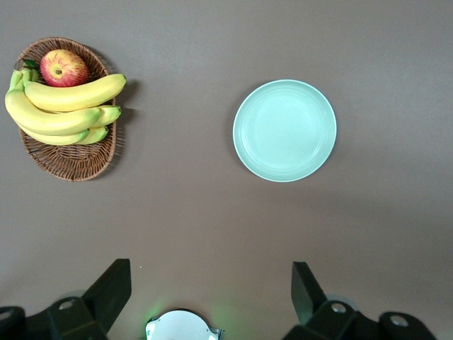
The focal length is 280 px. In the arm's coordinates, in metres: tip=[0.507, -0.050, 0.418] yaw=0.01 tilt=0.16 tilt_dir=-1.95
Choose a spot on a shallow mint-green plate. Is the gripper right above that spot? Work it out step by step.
Shallow mint-green plate: pixel (285, 123)
Going straight down, the gripper lands at: (236, 154)
Gap right in the image ~ 0.100 m
Gap up in the image ~ 0.063 m
Image right, in the arm's axes = (cos(yaw), sin(yaw)) = (cos(0.01), sin(0.01)) = (1.000, 0.010)
Image up, in the arm's axes = (-sin(yaw), cos(yaw)) = (-0.010, 1.000)
Move = gap right * image right + gap up * image up = 0.100 * (1.000, 0.010) + 0.063 * (-0.010, 1.000) = (0.099, 0.064) m
Goal = tip + move = (0.507, -0.050) + (0.099, 0.064) = (0.606, 0.014) m
Length of the move = sqrt(0.099**2 + 0.064**2) = 0.118 m
Lined up (within 0.02 m)? 0.118 >= 0.02, so no
